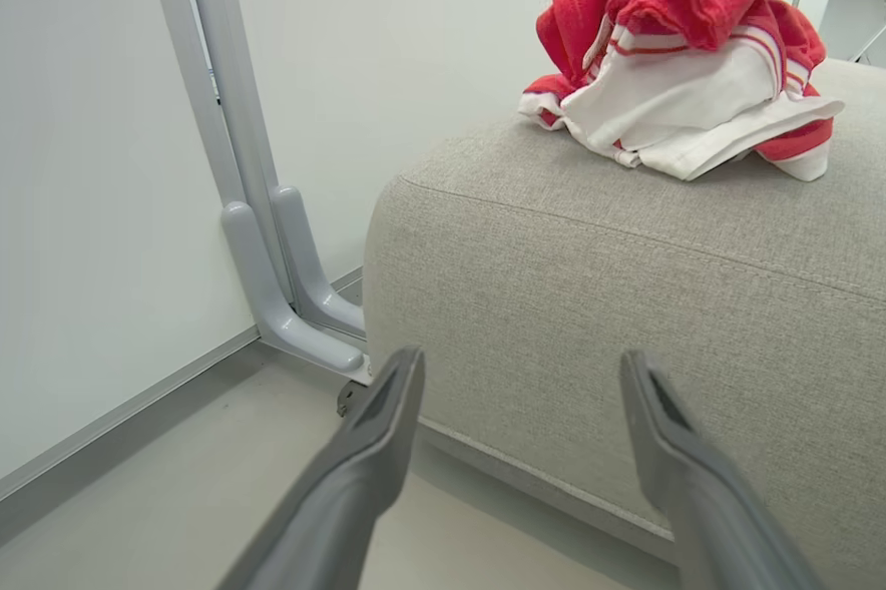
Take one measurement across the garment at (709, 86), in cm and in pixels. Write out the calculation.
True size ≈ 19.0 cm
Endpoints: (531, 85), (812, 87)
Size in pixels = sqrt((812 - 531)^2 + (87 - 85)^2) = 281 px
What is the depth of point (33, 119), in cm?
36.3
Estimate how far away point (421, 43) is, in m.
0.702
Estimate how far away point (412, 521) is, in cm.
48.3
